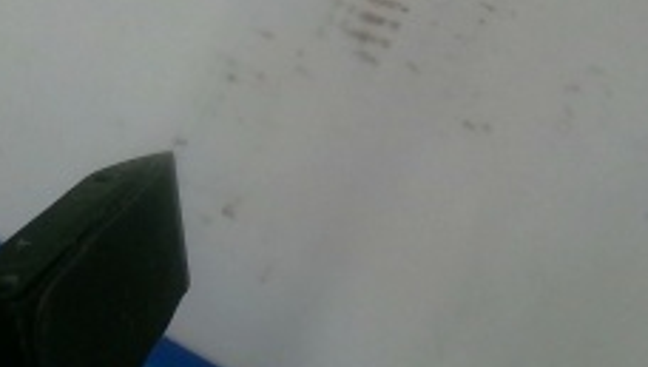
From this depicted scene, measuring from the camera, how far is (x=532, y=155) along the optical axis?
0.330 meters

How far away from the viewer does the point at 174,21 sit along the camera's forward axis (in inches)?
14.39

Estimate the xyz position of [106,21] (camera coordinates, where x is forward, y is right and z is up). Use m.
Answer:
(0.373, -0.127, 0.096)

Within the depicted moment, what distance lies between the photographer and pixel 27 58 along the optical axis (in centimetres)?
38.3

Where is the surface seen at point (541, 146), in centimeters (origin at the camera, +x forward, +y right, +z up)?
(32.9, 12.0, 2.0)

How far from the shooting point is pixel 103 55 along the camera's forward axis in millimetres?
374

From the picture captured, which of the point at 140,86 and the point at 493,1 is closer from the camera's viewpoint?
the point at 493,1

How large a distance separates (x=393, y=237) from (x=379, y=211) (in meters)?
0.016

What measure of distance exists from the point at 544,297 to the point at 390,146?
118 millimetres

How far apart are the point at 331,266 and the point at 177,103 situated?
0.424 ft

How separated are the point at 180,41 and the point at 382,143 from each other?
0.132 metres

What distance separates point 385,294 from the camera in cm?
34.7

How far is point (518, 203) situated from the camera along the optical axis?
1.089 feet

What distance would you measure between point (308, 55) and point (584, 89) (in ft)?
0.509

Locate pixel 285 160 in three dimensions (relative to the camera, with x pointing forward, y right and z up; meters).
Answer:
(0.356, -0.021, 0.013)

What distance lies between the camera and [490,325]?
1.104 ft

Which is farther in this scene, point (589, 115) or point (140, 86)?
point (140, 86)

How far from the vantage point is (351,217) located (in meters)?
0.350

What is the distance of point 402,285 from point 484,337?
53 mm

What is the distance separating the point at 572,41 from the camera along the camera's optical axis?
324 millimetres
